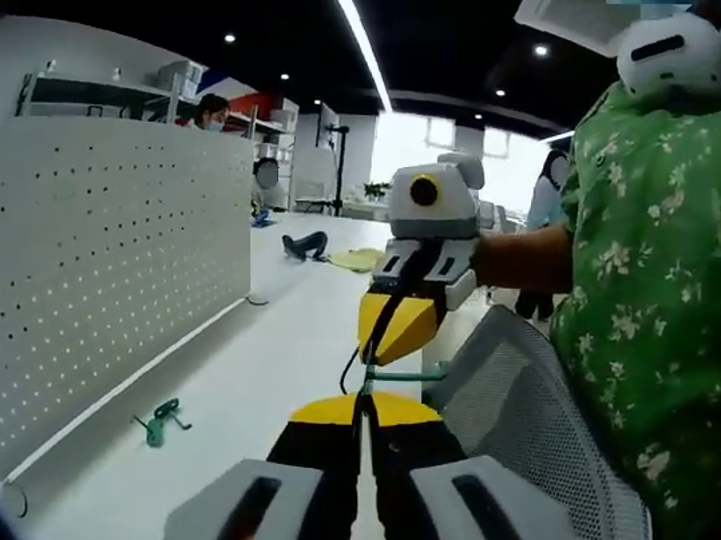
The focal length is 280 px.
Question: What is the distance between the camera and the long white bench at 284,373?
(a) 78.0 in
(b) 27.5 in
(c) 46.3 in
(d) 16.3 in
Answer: d

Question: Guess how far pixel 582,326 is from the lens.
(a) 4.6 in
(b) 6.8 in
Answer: b

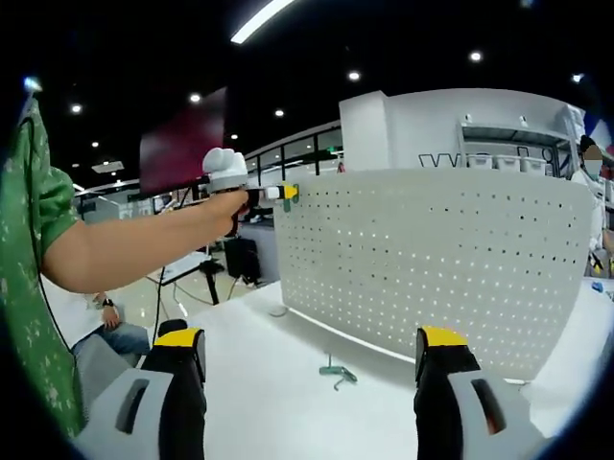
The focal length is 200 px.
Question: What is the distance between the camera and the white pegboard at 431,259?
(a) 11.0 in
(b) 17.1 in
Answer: a

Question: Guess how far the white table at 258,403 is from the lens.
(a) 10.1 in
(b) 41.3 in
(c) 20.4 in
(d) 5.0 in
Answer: a

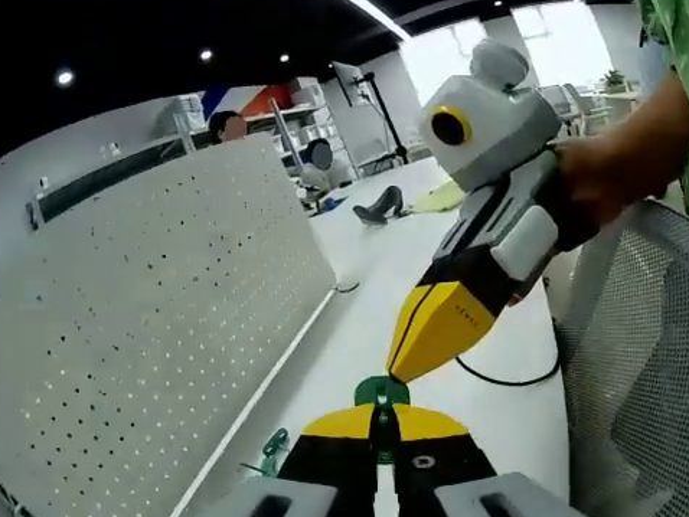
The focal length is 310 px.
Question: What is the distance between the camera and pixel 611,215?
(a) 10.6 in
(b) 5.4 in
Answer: b

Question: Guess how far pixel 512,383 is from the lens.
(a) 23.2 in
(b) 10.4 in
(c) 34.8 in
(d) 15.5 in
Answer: b

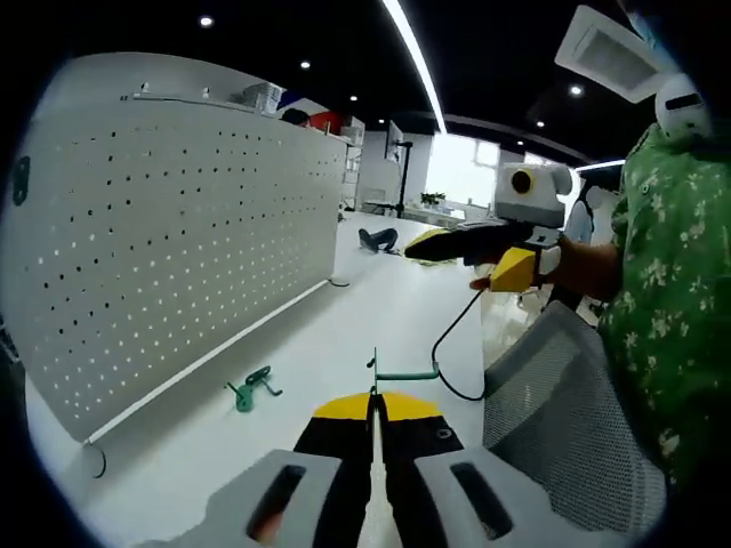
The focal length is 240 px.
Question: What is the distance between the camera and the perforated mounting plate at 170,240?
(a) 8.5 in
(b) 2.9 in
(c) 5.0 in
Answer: a

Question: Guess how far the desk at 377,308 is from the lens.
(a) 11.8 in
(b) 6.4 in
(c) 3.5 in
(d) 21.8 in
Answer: d

